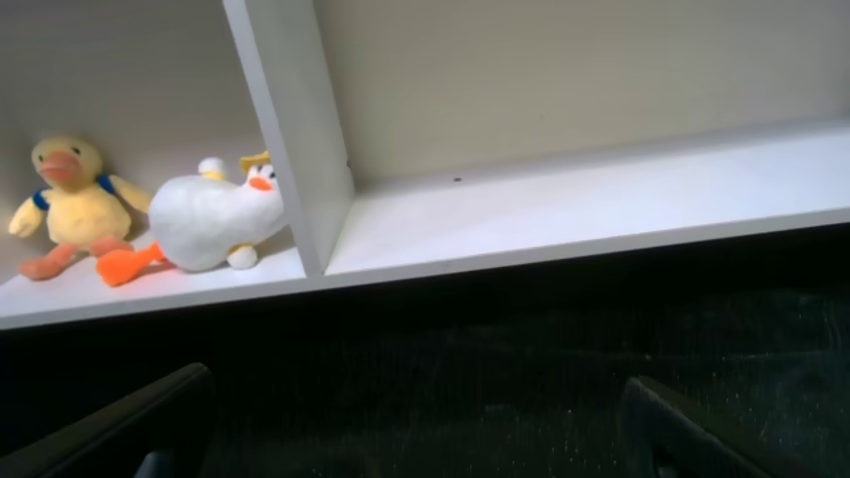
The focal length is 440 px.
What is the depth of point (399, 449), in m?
0.295
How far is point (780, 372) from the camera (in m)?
0.299
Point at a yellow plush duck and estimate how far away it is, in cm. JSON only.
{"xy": [81, 205], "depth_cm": 39.8}
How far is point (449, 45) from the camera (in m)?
0.429
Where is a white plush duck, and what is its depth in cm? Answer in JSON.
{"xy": [214, 217], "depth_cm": 32.7}
